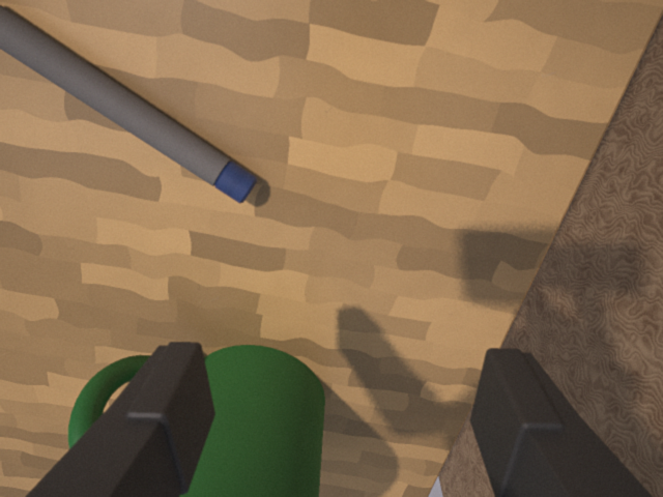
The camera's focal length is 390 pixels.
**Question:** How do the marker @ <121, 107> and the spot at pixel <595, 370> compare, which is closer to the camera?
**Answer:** marker @ <121, 107>

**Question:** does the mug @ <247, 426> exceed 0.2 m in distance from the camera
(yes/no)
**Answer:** No.

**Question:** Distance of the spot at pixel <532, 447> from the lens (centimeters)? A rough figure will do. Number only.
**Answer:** 7

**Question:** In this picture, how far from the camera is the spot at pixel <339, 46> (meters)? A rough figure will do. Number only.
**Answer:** 0.13

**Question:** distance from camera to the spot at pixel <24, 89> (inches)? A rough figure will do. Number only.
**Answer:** 6

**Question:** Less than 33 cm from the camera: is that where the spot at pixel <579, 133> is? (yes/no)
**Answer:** Yes.

